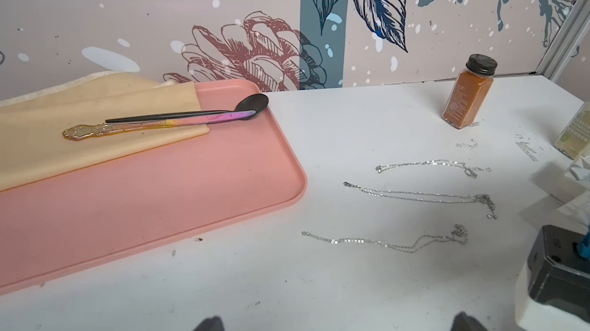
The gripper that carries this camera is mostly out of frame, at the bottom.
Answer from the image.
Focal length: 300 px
Question: Quick one: is the spoon at (252, 106) leftward of the tool tip? (Y/N)
Answer: Y

Question: Sideways adjustment for the beige cloth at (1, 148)? (in cm)
Answer: 36.7 left

Question: What is the depth gap between the gripper fingertips and the beige cloth, along the approach direction only? (in cm) Digits only.
Answer: 23.3

